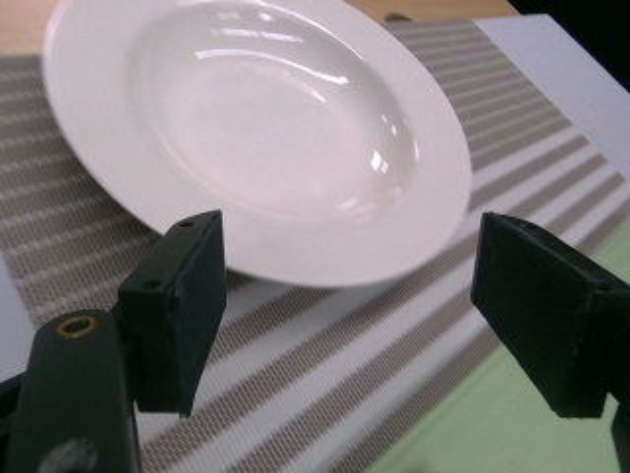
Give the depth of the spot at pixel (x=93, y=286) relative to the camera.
roughly 0.163 metres
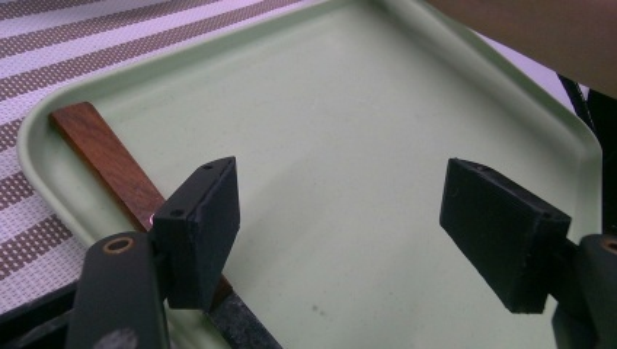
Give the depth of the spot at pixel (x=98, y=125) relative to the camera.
roughly 0.128 metres
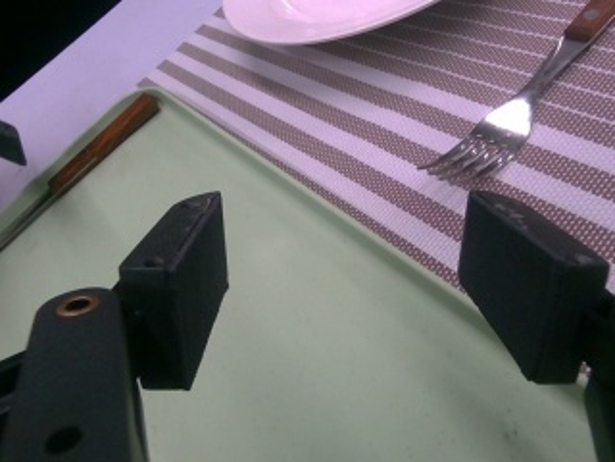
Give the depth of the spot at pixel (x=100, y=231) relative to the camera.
roughly 0.265 metres
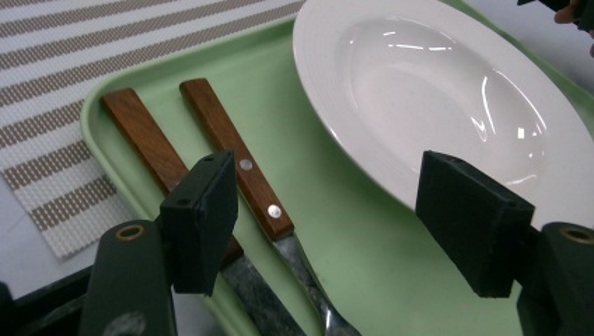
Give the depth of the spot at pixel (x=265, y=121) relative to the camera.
roughly 0.179 metres
